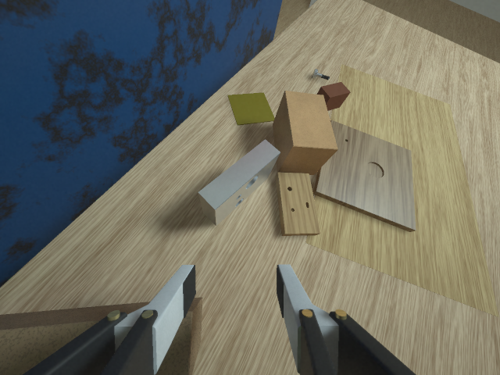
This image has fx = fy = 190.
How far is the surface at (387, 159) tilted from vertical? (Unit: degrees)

Around 90 deg.

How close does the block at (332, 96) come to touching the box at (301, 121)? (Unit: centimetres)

Around 6.1 centimeters.

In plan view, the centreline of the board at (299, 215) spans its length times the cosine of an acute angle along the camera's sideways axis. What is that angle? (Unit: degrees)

Around 88 deg.

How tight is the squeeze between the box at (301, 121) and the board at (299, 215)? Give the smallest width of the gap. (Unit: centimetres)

Around 0.5 centimeters.

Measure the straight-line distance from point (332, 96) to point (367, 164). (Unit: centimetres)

Around 14.7 centimeters.

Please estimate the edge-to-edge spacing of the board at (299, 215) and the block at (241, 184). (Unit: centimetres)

Around 1.4 centimeters.

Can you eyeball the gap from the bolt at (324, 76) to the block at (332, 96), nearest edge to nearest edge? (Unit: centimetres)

Around 4.8 centimeters.

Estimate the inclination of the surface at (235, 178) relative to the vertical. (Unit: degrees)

Around 90 deg.

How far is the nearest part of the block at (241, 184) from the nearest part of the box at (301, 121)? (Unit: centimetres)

Around 2.1 centimeters.

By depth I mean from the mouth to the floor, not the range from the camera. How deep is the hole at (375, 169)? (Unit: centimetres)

Around 0.4 centimeters.

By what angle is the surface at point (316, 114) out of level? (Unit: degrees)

Around 0 deg.

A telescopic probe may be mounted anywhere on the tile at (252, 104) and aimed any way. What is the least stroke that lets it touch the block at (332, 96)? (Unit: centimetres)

Around 10.0 centimeters.

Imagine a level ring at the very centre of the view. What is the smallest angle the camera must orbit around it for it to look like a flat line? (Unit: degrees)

Around 64 deg.

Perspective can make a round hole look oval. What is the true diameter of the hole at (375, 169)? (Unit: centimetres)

Around 3.3 centimeters.

